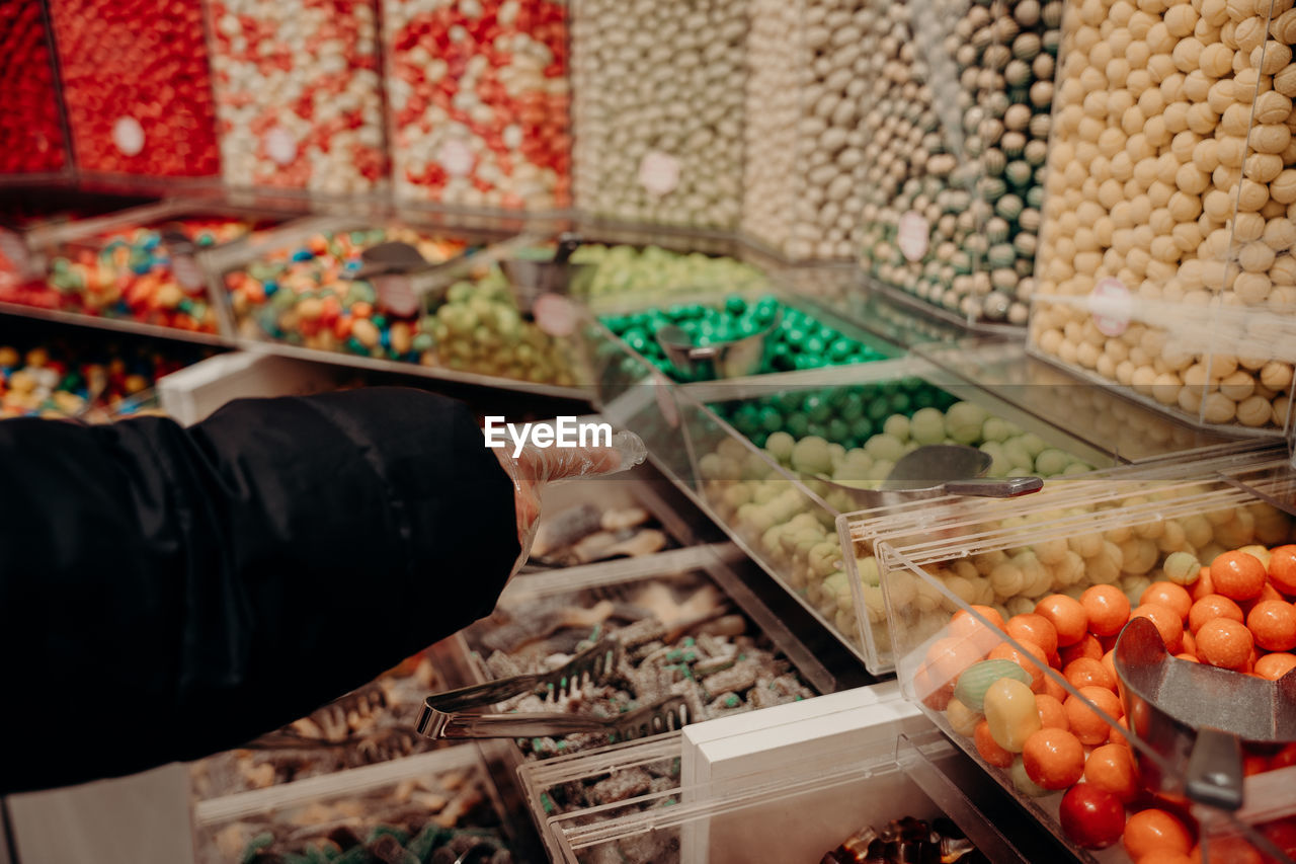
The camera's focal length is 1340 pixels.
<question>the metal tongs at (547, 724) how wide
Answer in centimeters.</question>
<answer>Approx. 4.3 centimeters.</answer>
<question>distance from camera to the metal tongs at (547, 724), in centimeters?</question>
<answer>Approx. 91.0 centimeters.</answer>
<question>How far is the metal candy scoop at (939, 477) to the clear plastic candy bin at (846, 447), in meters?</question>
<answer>Approx. 0.106 meters.</answer>
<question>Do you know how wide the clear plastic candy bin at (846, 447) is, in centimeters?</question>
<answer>Approx. 31.7 centimeters.</answer>
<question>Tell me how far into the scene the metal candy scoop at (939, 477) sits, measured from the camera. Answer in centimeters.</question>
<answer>Approx. 95.7 centimeters.</answer>
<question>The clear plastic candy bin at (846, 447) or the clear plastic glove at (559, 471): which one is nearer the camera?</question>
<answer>The clear plastic glove.</answer>
